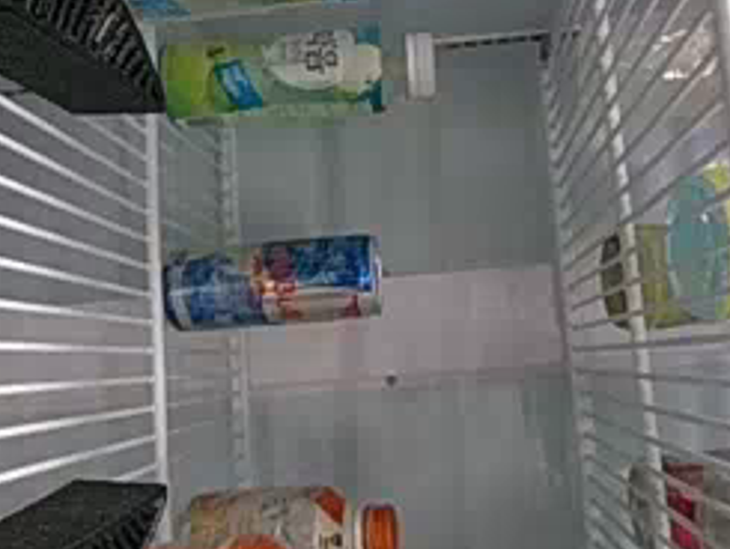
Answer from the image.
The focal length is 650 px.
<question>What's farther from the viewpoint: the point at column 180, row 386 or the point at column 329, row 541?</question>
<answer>The point at column 180, row 386</answer>
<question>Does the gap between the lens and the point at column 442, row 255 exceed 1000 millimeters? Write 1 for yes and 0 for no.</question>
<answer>0</answer>
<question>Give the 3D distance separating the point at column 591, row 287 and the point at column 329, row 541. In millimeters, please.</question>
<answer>Around 261 millimeters</answer>
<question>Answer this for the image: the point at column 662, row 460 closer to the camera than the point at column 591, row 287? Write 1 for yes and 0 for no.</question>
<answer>1</answer>
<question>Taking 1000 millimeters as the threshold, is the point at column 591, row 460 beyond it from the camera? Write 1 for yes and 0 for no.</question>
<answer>0</answer>
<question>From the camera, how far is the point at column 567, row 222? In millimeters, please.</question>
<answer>Around 504 millimeters</answer>
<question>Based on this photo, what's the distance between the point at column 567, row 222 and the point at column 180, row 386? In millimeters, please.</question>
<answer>Around 327 millimeters</answer>
